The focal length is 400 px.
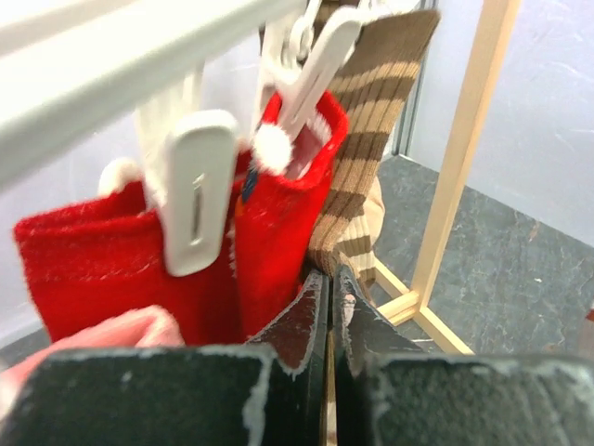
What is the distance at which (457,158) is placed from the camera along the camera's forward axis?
359 millimetres

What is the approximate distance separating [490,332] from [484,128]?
406 mm

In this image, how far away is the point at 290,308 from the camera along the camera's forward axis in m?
0.101

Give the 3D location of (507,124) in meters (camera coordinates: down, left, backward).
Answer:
(-0.176, -0.376, -0.682)

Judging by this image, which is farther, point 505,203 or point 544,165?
point 505,203

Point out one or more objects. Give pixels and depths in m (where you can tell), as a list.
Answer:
- red socks (123,261)
- clips (197,186)
- brown-striped sock (360,177): 0.134 m

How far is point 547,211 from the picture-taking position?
0.682 meters

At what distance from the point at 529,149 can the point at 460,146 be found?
41.3 cm

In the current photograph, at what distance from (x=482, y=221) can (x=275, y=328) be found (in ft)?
2.163

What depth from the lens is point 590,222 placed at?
630 mm

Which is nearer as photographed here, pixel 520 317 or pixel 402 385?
pixel 402 385

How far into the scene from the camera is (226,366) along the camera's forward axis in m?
0.033

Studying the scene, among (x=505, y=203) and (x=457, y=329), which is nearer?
(x=457, y=329)

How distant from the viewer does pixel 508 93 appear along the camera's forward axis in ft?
2.166

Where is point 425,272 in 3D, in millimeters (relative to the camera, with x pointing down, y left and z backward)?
(57, -148, -449)

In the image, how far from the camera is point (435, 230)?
41.2 centimetres

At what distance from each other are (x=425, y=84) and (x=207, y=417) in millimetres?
848

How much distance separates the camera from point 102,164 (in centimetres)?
49.1
